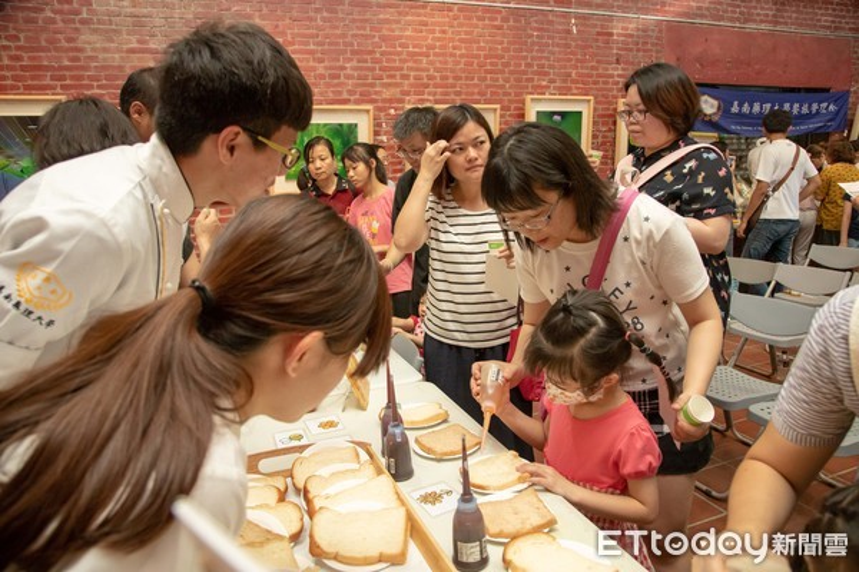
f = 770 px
1. I'd like the distance from the camera to the eyeglasses on face @ x=531, y=222. Measure in metres. Digits only.
1.56
2. Less than 0.7m between the lens and the man's eyeglasses @ x=284, y=152?
no
3. Is the paper plate @ x=441, y=458 nearer the camera than the spot at pixel x=57, y=379 is?
no
4. How far is the spot at pixel x=214, y=99 from me, looking through this camera? Measure in metres. Digits only.
1.29
5. How far back from the lens is the spot at pixel x=826, y=389? Measure in metres. Digits only.
1.09
6. Camera distance of the spot at pixel x=340, y=319? Measure in metres. Digits only.
1.04
7. Distance, the eyeglasses on face @ x=531, y=222 to the paper plate @ x=441, y=458? Measure in metres. Digits only.
0.54
